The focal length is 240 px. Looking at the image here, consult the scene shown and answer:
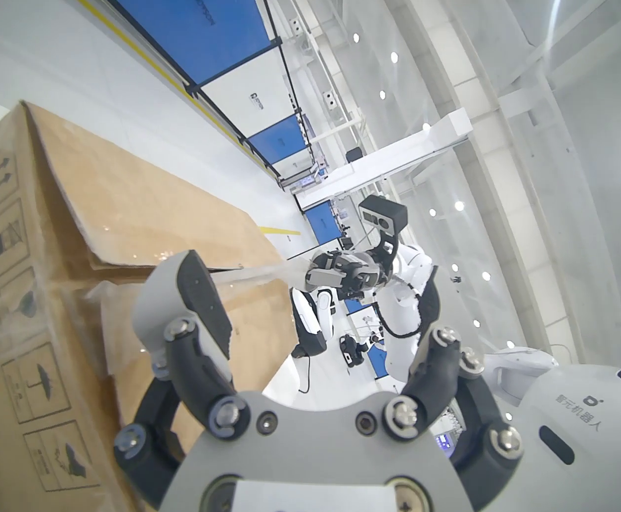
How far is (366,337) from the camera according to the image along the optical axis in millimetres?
4718

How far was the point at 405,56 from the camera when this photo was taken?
4766 millimetres

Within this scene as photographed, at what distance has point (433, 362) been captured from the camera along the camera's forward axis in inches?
2.78

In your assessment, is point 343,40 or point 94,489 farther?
point 343,40

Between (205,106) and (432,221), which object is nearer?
(205,106)

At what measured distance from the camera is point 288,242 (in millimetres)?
4004

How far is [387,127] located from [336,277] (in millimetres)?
6596

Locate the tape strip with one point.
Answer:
(252, 276)

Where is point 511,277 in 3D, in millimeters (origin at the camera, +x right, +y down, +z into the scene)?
(4328, 477, 4822)

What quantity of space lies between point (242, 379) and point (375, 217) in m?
0.257

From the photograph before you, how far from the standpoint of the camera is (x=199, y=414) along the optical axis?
0.062 m

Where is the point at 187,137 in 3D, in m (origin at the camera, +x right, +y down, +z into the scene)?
(-1.068, -1.029, 2.021)

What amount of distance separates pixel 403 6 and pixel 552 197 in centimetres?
470.3

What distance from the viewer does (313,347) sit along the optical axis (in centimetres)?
223.5

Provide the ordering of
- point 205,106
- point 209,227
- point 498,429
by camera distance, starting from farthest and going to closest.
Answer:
1. point 205,106
2. point 209,227
3. point 498,429

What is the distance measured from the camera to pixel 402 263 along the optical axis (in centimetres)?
41.1

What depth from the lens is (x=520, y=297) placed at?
4.762 metres

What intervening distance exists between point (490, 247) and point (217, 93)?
575.5cm
